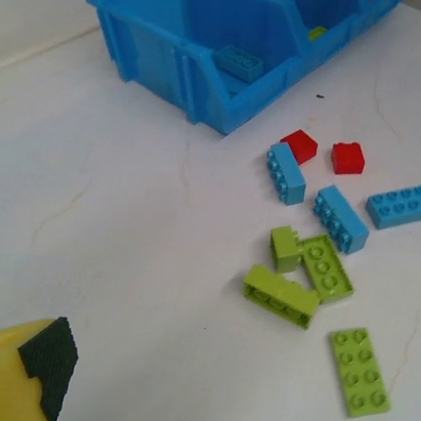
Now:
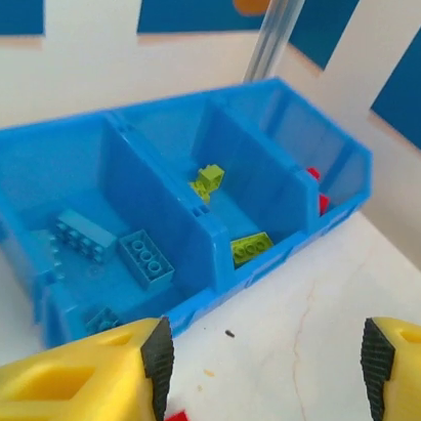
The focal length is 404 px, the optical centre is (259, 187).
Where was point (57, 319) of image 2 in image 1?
[201, 76]
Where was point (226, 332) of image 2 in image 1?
[317, 95]
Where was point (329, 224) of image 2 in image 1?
[380, 8]
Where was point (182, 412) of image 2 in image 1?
[299, 130]
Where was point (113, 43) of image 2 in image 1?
out of view
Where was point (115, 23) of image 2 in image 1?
out of view
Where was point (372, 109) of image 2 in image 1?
out of view
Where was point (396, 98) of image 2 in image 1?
out of view
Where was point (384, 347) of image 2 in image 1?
on the gripper
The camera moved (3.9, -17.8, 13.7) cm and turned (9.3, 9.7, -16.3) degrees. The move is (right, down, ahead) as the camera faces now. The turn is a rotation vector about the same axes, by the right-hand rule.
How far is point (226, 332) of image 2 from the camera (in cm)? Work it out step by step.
Match in image 1: (317, 95)
Lens distortion: small
Corrected for the turn = (317, 95) rotated by (-9.3, -9.7, 16.3) degrees = (262, 172)
Parallax in y = 172 - 332 = -160 px
Pixels from centre = 172 - 187 = -15 px
Depth = (focal length · move down - pixels from centre · move ahead) / parallax = (404 · (-17.8) - (-15) · 13.7) / (-160) = (-7191.2 - (-205.5)) / (-160) = -6985.7 / (-160) = 43.7 cm
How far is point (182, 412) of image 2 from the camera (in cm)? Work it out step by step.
Match in image 1: (299, 130)
Lens distortion: small
Corrected for the turn = (299, 130) rotated by (-9.3, -9.7, 16.3) degrees = (236, 199)
Parallax in y = 199 - 412 = -213 px
Pixels from centre = 199 - 187 = 12 px
Depth = (focal length · move down - pixels from centre · move ahead) / parallax = (404 · (-17.8) - 12 · 13.7) / (-213) = (-7191.2 - 164.4) / (-213) = -7355.6 / (-213) = 34.5 cm
